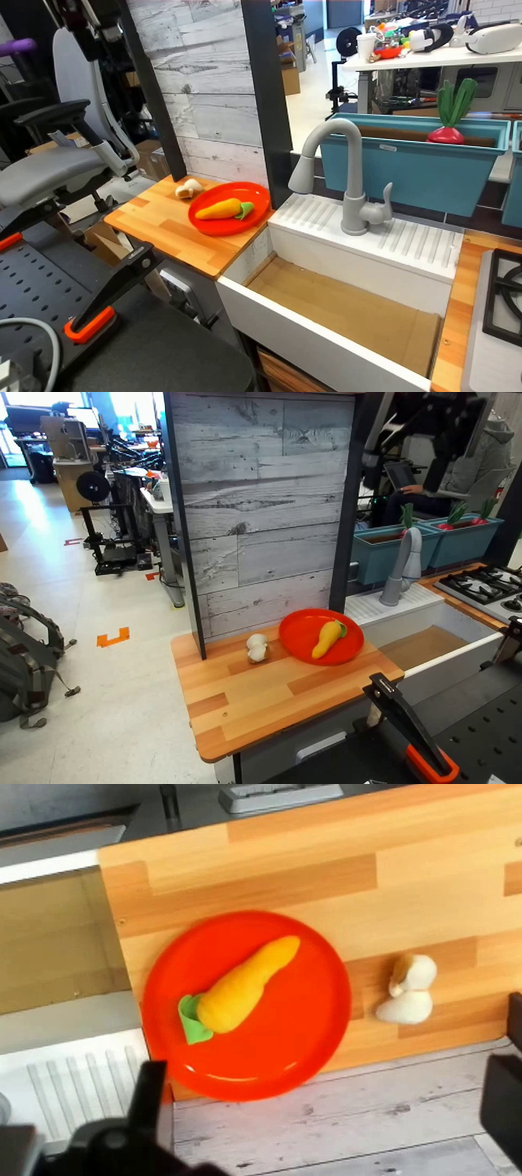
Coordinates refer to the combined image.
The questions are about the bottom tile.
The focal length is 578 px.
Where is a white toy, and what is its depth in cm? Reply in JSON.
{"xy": [409, 1006], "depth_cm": 54.1}
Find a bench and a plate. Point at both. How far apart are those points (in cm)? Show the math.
Bench: pixel (452, 888), depth ≈ 51.8 cm
Plate: pixel (293, 1038), depth ≈ 55.4 cm
Difference across the image ≈ 19.4 cm
Depth difference = 55.4 - 51.8 = 3.6 cm
Straight-line distance = sqrt(difference across the image^2 + depth difference^2) = sqrt(19.4^2 + 3.6^2) = 19.7 cm
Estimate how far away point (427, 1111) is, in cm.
52.0
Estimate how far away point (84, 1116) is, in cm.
59.9
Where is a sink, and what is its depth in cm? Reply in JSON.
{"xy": [2, 1035], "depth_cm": 58.8}
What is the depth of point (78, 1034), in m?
0.571
